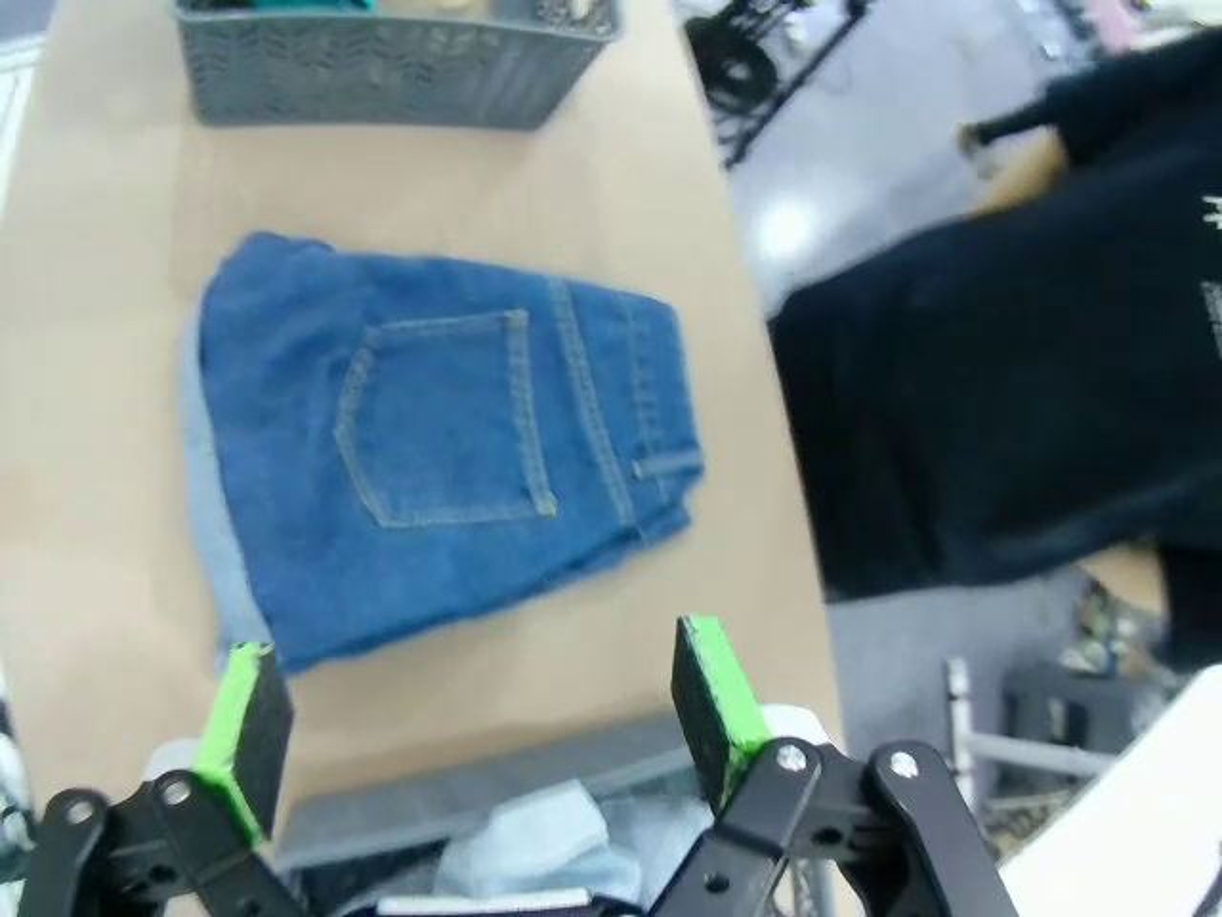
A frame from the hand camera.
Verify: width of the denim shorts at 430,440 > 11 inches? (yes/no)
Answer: no
